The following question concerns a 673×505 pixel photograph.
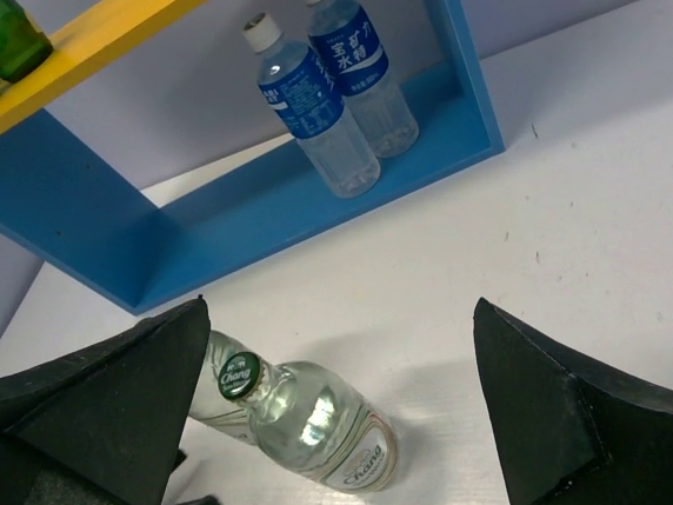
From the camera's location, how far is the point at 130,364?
102 mm

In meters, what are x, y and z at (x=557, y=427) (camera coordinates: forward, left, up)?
(0.084, -0.041, -0.033)

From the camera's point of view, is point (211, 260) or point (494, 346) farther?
point (211, 260)

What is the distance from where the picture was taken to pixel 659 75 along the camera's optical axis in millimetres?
443

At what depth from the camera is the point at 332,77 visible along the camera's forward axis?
465 millimetres

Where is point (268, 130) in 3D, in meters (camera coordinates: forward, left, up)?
(0.727, 0.105, 0.190)

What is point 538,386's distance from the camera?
0.306 feet

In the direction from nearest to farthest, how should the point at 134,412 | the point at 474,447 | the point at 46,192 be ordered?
the point at 134,412
the point at 474,447
the point at 46,192

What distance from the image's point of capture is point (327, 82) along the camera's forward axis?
1.457 feet

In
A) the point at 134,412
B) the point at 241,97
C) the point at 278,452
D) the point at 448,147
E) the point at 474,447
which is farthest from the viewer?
the point at 241,97

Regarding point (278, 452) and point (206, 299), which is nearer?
point (278, 452)

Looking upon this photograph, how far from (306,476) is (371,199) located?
12.40 inches

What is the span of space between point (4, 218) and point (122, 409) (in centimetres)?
50.4

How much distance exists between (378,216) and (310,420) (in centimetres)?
29.2

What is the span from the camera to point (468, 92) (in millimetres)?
480

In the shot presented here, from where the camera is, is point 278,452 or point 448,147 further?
point 448,147

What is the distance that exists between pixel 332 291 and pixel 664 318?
290 millimetres

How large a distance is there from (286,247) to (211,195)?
8.02 inches

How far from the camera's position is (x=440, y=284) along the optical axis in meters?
0.424

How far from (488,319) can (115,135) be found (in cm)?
77.5

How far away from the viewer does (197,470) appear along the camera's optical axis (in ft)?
1.429

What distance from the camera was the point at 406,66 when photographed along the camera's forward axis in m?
0.629

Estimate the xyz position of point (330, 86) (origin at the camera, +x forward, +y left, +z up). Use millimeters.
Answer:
(447, 6, 160)
